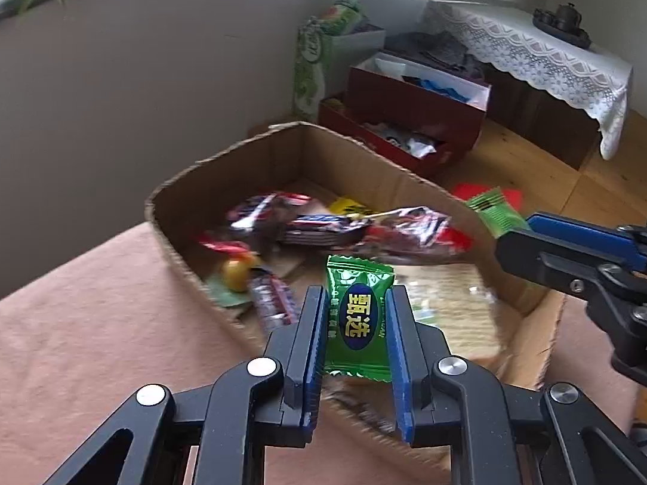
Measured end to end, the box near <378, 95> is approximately 30.4 cm.
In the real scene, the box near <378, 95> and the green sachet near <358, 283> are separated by 70.0 cm, point to point.
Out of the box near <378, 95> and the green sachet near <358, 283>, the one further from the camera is the box.
